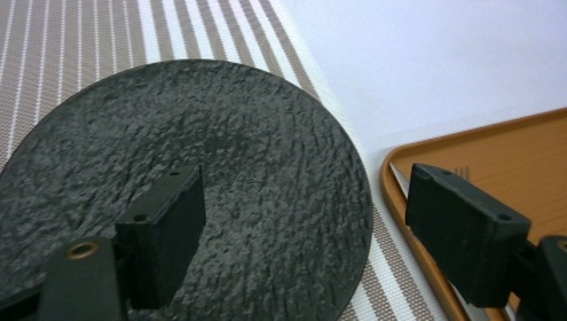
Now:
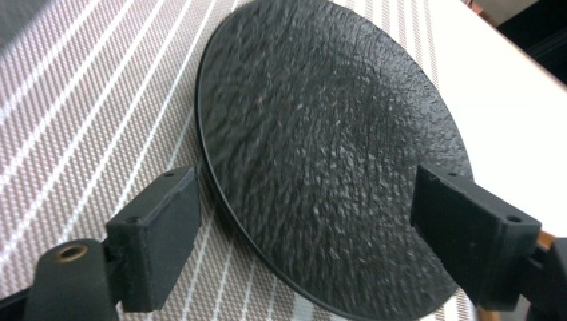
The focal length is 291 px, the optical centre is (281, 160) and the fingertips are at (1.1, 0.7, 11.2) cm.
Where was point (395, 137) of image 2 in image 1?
[252, 151]
